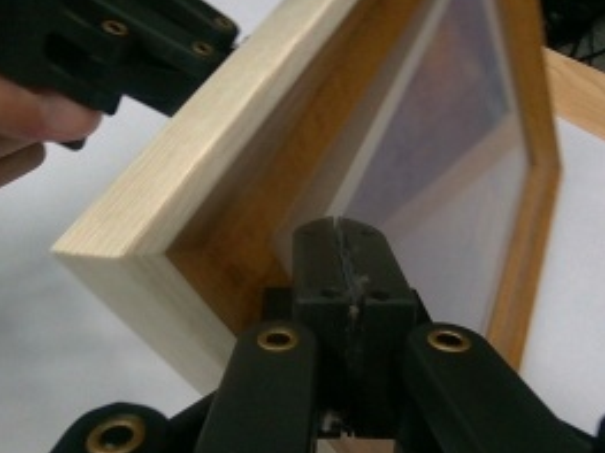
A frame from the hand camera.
How much distance separates the camera from the surface at (564, 254)? Measure in centimeters. 28.9
How far into the scene is the surface at (42, 295), counting from the camera? Measure in centimeters. 29.4
For this image, determine the depth of the surface at (596, 58). Measure in centimeters. 147.0
how far away is the surface at (514, 332) from the camera in this shot
Measure in centimeters. 24.9
